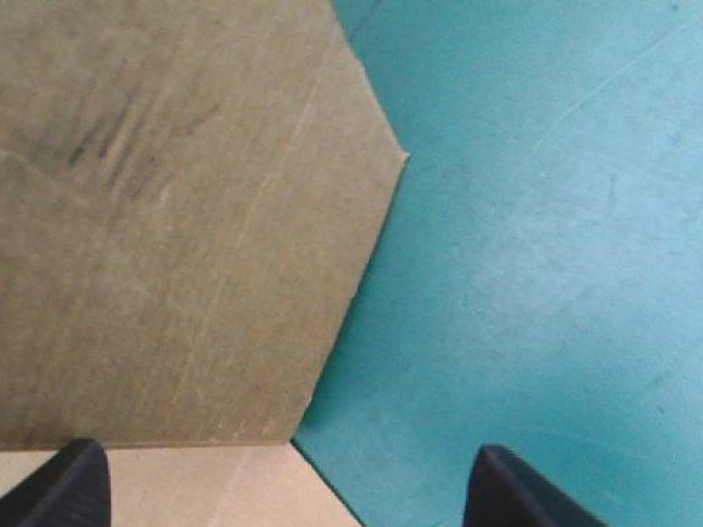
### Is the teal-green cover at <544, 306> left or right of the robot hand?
right

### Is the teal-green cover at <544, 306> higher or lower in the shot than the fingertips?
higher

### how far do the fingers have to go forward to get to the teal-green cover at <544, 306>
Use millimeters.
98

